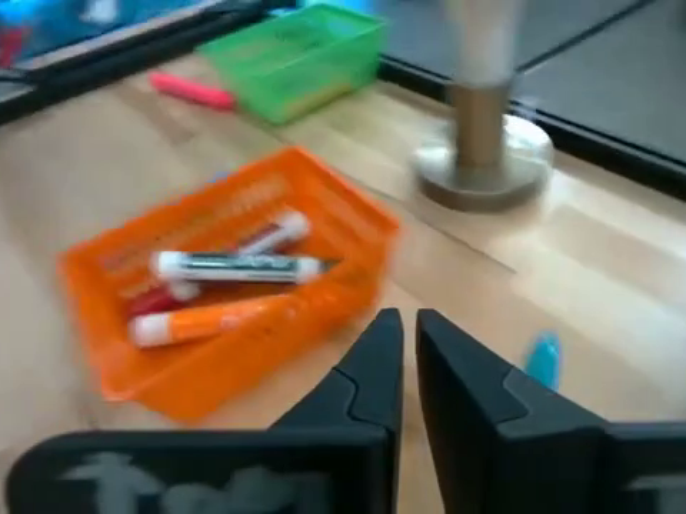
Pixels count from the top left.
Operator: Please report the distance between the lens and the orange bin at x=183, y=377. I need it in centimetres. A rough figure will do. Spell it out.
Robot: Twenty centimetres.
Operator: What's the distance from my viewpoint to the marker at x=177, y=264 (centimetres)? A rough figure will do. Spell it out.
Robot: Twenty-six centimetres.
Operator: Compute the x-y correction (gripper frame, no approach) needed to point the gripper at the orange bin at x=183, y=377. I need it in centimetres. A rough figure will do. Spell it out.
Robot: Left by nine centimetres, down by six centimetres.
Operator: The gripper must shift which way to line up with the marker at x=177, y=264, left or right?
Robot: Left.
